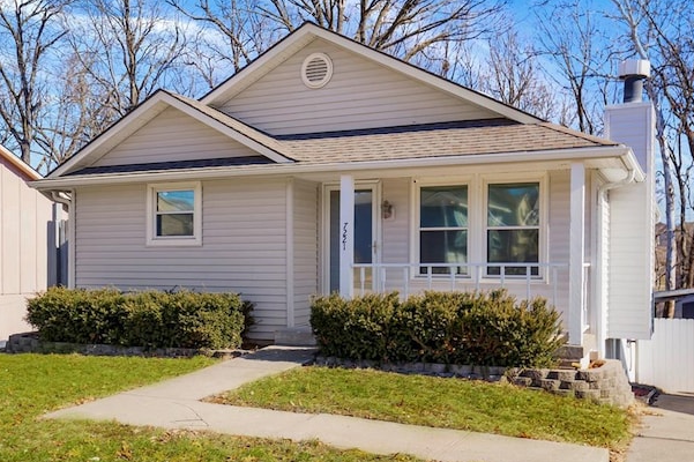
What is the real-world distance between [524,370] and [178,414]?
4078 millimetres

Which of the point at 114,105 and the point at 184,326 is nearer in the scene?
the point at 184,326

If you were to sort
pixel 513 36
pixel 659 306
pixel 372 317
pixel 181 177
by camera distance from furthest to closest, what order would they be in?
pixel 513 36 > pixel 659 306 > pixel 181 177 > pixel 372 317

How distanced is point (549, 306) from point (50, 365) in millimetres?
7227

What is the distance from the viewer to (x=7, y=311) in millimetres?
14996

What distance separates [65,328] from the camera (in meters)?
10.8

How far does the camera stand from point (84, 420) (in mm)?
6309

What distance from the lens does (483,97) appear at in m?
10.9

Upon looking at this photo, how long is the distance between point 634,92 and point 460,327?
250 inches

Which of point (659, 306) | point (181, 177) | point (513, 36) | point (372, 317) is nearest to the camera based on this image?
point (372, 317)

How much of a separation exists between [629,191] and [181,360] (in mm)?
7994

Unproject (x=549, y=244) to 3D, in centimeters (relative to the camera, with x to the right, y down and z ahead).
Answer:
(298, 20, 978)

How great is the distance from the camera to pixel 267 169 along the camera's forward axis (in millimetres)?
10412

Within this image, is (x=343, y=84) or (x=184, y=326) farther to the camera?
(x=343, y=84)

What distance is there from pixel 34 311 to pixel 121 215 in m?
2.25

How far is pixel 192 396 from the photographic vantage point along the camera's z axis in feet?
24.1

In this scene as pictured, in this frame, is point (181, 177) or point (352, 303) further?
point (181, 177)

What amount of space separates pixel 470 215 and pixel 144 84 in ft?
72.4

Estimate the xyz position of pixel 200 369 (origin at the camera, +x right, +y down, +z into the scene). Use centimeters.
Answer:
(-200, 188, 901)

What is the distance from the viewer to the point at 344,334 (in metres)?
8.91

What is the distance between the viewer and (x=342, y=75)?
1198cm

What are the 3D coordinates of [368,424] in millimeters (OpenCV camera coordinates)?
(208, 1832, 6284)

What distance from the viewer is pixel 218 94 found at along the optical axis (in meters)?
12.8
